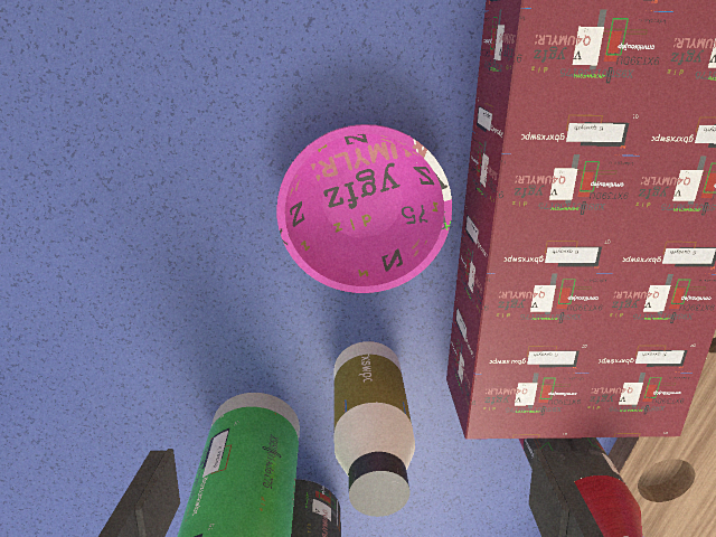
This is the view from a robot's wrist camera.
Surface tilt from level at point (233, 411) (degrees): 89
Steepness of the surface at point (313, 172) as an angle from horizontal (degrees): 40
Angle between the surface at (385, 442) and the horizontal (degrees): 66
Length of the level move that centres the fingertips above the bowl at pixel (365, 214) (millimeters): 17
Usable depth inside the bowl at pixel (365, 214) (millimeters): 26
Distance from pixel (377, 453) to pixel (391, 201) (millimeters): 137
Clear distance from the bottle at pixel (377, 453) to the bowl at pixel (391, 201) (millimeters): 50
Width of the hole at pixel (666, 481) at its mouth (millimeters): 41
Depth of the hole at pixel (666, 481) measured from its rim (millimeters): 16
